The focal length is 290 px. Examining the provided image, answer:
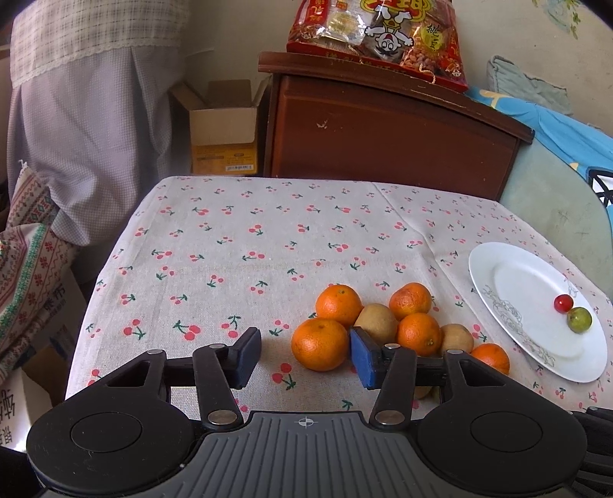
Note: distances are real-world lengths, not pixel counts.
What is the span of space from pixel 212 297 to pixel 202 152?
396 mm

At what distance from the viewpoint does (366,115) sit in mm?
352

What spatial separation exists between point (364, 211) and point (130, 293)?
0.823 feet

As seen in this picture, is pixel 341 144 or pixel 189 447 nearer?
pixel 189 447

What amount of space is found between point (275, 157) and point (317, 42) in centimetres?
29.6

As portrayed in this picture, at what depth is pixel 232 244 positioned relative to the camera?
23.9 cm

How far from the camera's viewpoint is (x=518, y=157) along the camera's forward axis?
41.2 centimetres

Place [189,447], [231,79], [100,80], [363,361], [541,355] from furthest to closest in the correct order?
1. [231,79]
2. [100,80]
3. [541,355]
4. [363,361]
5. [189,447]

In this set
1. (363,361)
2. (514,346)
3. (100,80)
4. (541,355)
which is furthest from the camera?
(100,80)

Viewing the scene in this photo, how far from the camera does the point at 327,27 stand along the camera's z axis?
41.9 centimetres

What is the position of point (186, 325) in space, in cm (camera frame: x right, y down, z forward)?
(-7.6, 3.8, 16.6)

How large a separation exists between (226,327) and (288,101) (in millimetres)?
304

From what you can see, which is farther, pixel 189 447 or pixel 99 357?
pixel 99 357

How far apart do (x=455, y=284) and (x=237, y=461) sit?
24.4 cm

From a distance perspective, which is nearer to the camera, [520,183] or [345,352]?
[345,352]

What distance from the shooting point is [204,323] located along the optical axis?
0.171 meters

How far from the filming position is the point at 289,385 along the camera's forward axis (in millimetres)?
147

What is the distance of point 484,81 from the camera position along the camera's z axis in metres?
0.617

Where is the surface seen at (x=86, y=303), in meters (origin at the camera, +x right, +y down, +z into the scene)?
(-0.405, 0.071, 0.406)

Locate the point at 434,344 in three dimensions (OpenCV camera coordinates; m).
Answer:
(0.077, 0.049, 0.157)

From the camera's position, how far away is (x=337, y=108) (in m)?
0.345

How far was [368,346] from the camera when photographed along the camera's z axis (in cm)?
11.2

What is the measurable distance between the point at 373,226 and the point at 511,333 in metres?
0.177
